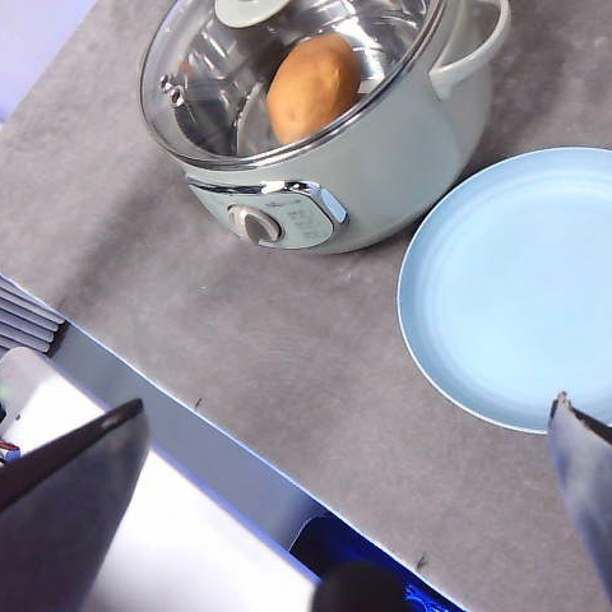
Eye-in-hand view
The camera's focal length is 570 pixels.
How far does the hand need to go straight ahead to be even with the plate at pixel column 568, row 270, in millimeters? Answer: approximately 254 mm
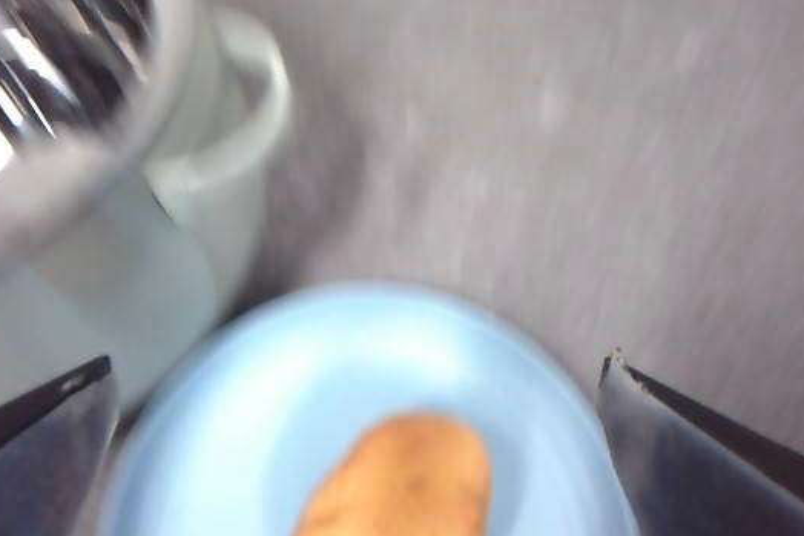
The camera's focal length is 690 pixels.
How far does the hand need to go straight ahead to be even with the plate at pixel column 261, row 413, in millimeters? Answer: approximately 145 mm
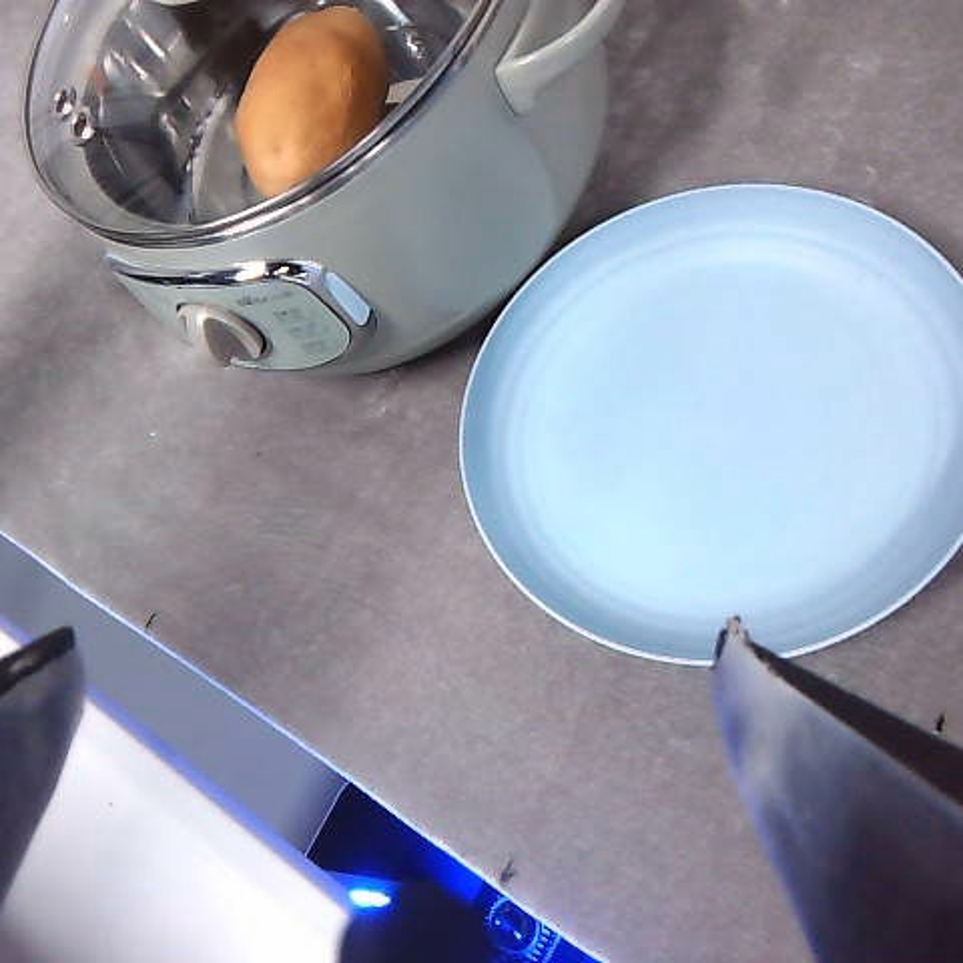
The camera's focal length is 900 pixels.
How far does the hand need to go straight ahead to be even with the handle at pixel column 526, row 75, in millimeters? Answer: approximately 241 mm
